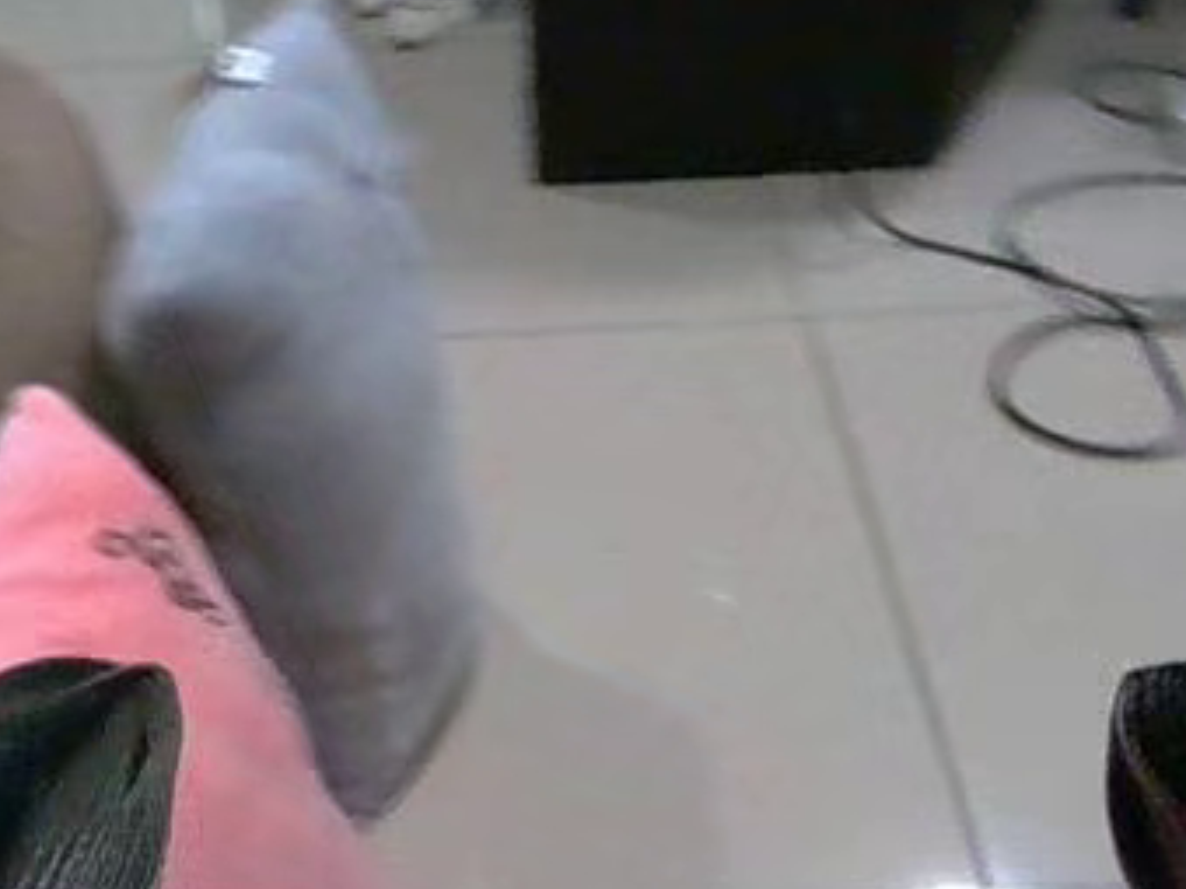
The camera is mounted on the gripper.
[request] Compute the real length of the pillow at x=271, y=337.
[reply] I'd put the pillow at x=271, y=337 at 39.5 centimetres.
